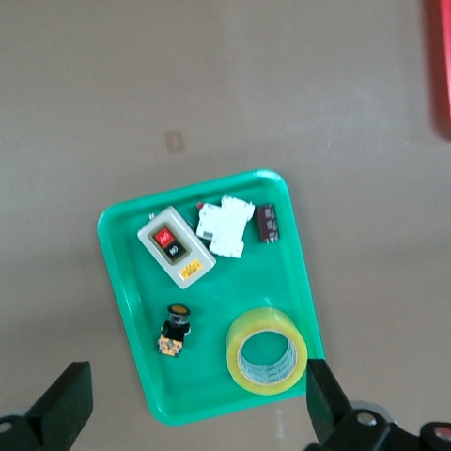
Aiming the tool tip at the button at 163,235 without moving forward requires 7 cm to the left and 3 cm up.
Aiming the tool tip at the tape at 275,378 without moving forward requires 8 cm to the right and 18 cm down.
Aiming the tool tip at the green tray at 190,387 without moving forward requires 4 cm to the left and 21 cm down.
